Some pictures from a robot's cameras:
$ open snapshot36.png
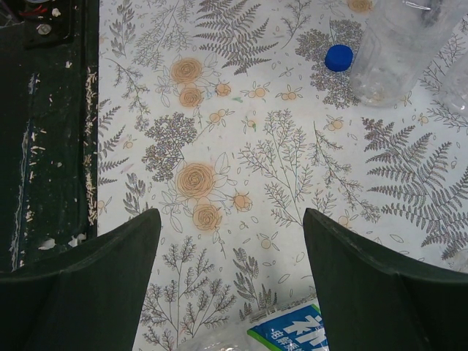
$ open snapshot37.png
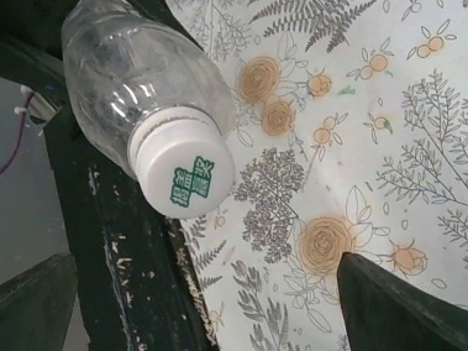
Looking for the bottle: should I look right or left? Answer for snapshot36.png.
right
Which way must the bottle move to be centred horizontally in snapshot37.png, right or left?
right
